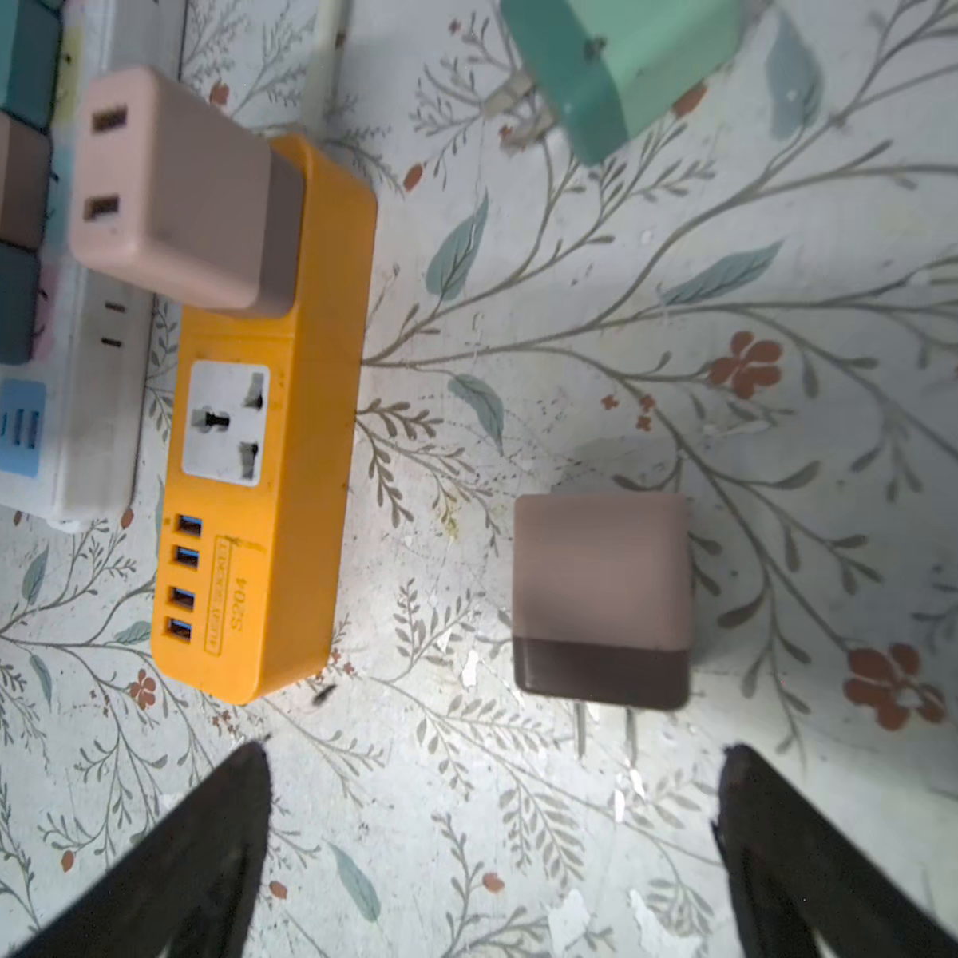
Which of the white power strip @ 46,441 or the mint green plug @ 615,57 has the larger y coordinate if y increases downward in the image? the white power strip
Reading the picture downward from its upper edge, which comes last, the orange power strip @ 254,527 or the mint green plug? the orange power strip
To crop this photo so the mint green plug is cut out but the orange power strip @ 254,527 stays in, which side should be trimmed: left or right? right
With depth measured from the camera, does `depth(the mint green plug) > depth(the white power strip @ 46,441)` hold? no
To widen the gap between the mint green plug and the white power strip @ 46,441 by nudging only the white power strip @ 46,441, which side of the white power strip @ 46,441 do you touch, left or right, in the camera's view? right
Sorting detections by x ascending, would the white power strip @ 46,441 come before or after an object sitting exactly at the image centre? before
